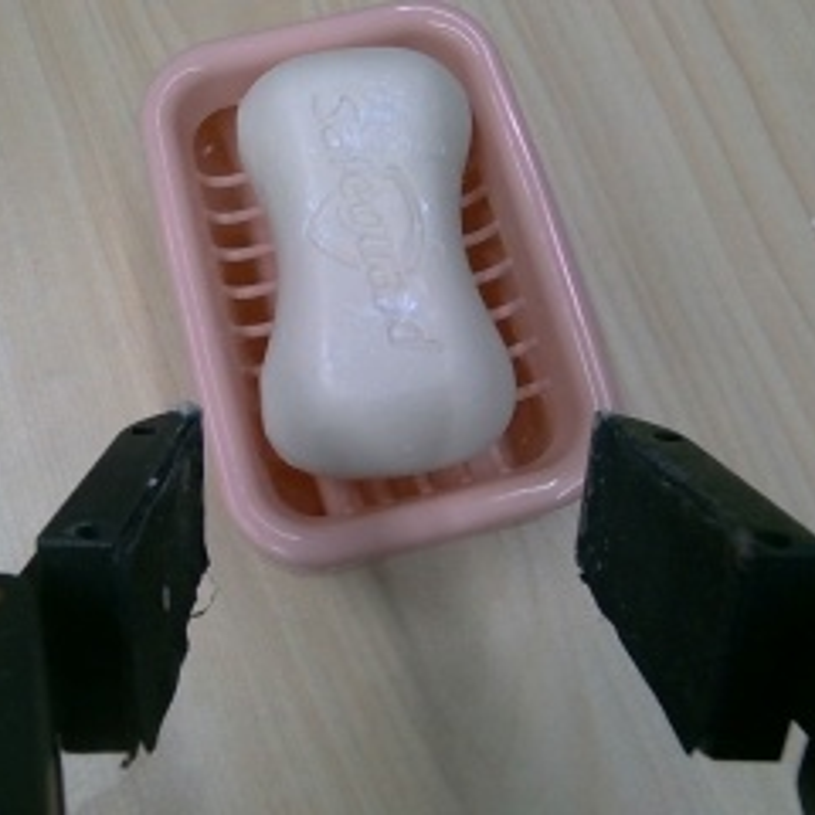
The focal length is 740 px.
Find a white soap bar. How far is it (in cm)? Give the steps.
Position in the image: (388, 385)
Endpoints: (357, 48), (395, 474)
Apparent span = sqrt((395 - 357)^2 + (474 - 48)^2) = 428 px
True span: about 8.7 cm
Distance from the camera = focal length * true span / apparent span = 740 * 8.7 / 428 = 15.0 cm
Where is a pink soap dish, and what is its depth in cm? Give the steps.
Position in the image: (324, 521)
Endpoints: (186, 327), (559, 234)
Apparent span = sqrt((559 - 186)^2 + (327 - 234)^2) = 384 px
True span: about 8.4 cm
Distance from the camera = focal length * true span / apparent span = 740 * 8.4 / 384 = 16.2 cm
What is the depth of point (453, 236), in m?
0.15
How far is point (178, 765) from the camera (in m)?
0.17
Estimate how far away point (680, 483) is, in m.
0.08
